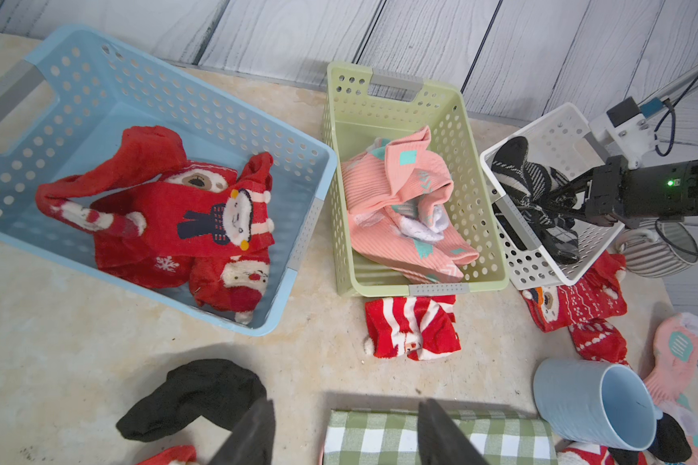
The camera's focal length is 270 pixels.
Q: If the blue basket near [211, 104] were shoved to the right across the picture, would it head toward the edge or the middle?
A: the middle
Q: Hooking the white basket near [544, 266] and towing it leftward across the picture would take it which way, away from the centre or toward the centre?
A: toward the centre
